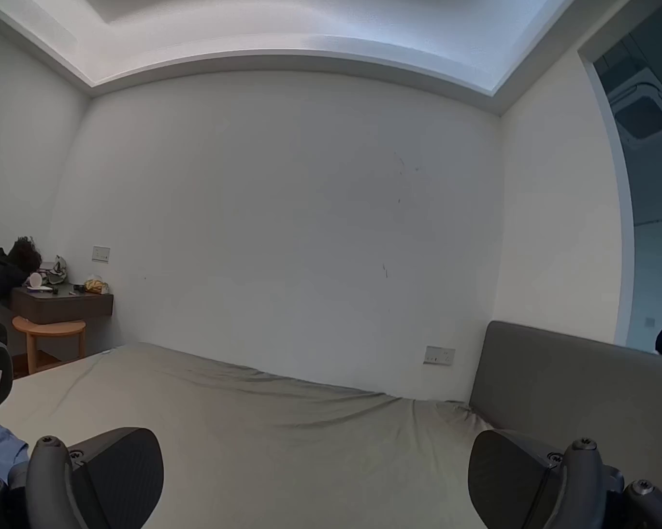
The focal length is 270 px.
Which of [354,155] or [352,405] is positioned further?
[354,155]

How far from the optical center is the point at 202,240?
4.679 ft

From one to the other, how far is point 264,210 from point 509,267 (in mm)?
1387

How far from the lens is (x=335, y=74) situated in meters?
1.532

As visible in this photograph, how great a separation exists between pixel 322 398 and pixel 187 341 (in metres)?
0.837

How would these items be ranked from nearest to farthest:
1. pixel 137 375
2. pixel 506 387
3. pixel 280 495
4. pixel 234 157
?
pixel 280 495, pixel 137 375, pixel 506 387, pixel 234 157

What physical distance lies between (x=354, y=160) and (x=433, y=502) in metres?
1.556

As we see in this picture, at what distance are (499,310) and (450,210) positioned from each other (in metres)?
0.628

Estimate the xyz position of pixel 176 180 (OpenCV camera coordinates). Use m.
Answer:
(-0.924, -0.540, 1.457)

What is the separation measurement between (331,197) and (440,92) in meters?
1.059

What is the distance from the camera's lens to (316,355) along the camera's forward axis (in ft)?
4.526

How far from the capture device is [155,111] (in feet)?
4.940

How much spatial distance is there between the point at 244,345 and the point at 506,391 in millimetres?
1358

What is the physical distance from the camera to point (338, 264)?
1.425m

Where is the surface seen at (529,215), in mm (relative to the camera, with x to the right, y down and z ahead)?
(1050, -293, 1210)

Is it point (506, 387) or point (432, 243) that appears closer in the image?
point (506, 387)

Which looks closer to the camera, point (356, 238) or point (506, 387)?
point (506, 387)

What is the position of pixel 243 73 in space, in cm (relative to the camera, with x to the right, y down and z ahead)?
(-55.8, -131.7, 152.9)

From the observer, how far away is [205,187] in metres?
1.453

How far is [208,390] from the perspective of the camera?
982 millimetres

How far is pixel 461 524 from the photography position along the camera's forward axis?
41.5 centimetres

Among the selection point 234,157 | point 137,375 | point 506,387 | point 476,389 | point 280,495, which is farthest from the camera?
point 234,157

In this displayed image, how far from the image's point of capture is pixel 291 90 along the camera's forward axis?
1.517m
